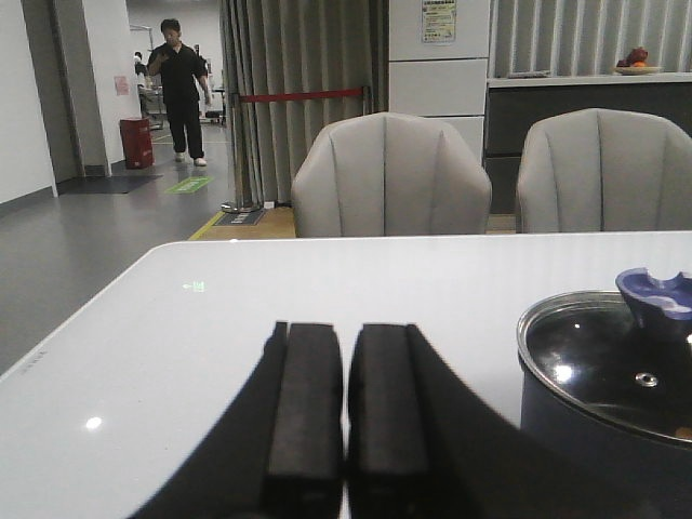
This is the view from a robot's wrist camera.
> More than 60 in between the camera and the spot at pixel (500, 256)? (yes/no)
no
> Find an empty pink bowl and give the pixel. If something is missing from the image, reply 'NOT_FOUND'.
NOT_FOUND
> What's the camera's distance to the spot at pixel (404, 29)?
115.7 in
